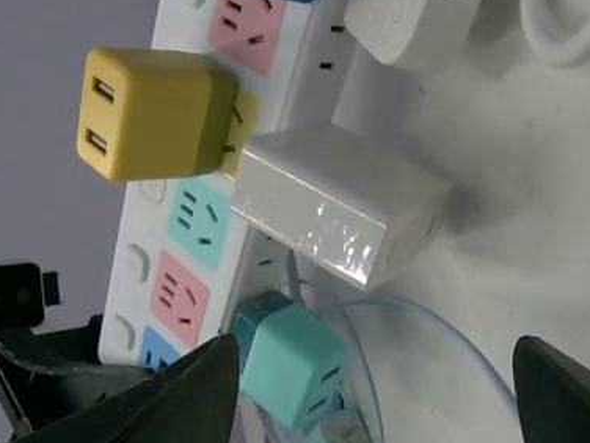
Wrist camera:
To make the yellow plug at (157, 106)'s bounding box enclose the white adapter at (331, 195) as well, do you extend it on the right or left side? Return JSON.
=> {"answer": "right"}
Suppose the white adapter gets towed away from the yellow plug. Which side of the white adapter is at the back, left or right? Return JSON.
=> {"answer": "left"}
